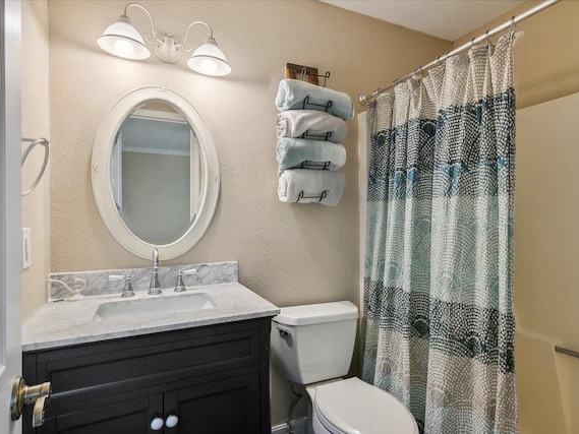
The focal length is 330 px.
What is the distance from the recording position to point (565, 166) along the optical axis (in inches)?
66.3

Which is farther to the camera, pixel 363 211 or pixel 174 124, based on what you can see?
pixel 363 211

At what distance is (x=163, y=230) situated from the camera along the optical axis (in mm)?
1608

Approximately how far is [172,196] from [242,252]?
46 centimetres

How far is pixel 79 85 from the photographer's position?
146cm

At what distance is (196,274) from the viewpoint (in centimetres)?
164

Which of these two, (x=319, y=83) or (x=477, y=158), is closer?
(x=477, y=158)

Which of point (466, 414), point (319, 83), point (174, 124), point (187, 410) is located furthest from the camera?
point (319, 83)

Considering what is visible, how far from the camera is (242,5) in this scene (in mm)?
1759

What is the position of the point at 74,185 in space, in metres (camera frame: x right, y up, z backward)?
(-0.93, 0.14, -1.46)

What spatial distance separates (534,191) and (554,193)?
99mm

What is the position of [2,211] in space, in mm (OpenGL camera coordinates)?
(-479, 9, -564)

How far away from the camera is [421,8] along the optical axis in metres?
2.00

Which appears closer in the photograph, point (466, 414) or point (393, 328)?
point (466, 414)

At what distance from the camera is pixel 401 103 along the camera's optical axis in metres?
1.74

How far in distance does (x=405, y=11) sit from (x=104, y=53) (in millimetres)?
1728

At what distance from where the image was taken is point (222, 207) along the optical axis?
172cm

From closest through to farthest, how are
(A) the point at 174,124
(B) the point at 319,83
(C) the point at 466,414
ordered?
(C) the point at 466,414 < (A) the point at 174,124 < (B) the point at 319,83

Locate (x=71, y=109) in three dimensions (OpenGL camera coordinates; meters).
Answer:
(-0.94, 0.47, -1.45)

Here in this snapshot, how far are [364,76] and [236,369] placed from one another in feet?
6.05

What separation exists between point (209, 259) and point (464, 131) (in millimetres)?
1327

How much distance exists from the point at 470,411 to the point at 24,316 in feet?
5.70

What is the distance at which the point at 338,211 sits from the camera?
2.04m
